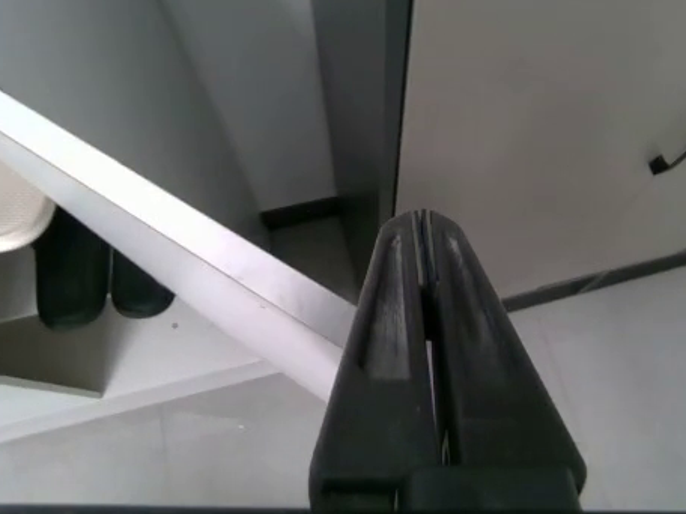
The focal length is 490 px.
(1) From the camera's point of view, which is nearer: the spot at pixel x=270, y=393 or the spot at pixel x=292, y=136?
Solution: The spot at pixel x=292, y=136.
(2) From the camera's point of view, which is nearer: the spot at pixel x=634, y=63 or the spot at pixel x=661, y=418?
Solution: The spot at pixel x=634, y=63.
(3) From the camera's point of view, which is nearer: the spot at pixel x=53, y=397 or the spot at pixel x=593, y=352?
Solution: The spot at pixel x=53, y=397.
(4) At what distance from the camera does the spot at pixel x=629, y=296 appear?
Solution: 1.039m.
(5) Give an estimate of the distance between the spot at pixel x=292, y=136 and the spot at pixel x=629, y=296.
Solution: 0.804m.
